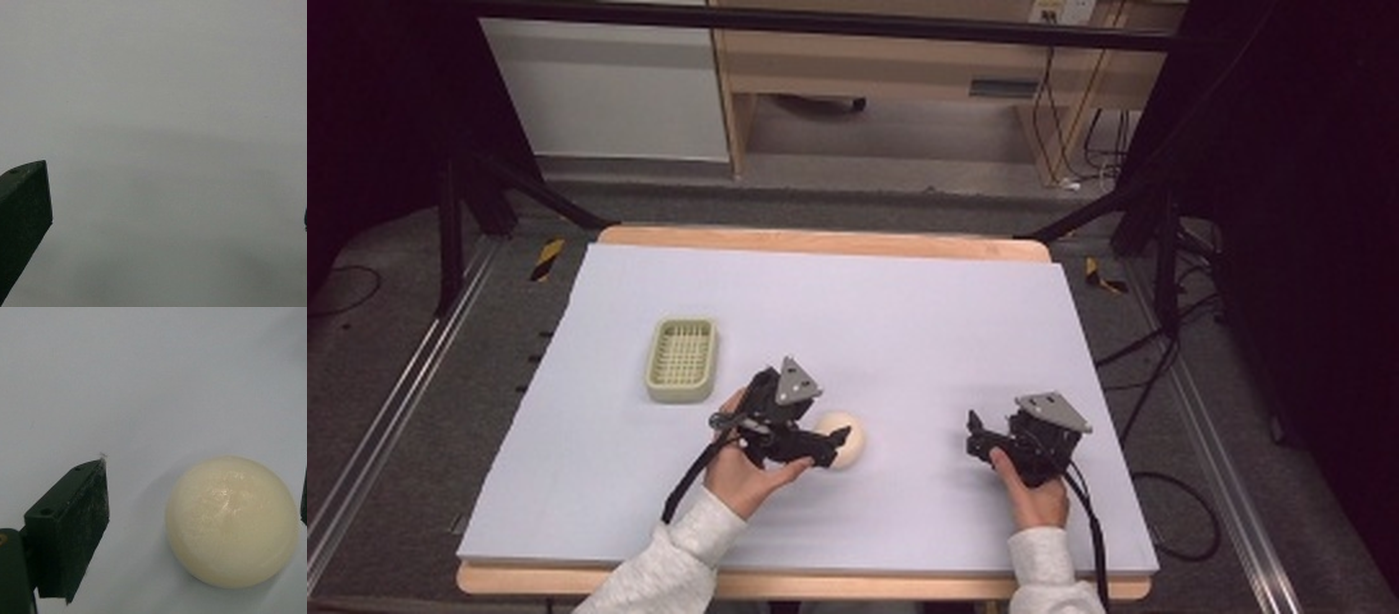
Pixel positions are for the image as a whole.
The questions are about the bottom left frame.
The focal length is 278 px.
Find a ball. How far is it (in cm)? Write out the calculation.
Pixel: (231, 521)
Opposite edges: (231, 455), (231, 587)
Size in pixels = 587 - 455 = 132 px
True size ~ 6.4 cm
Depth = focal length * true size / size in pixels = 278 * 6.4 / 132 = 13.5 cm
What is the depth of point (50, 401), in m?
0.218
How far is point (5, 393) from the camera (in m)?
0.223
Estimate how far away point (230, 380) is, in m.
0.228
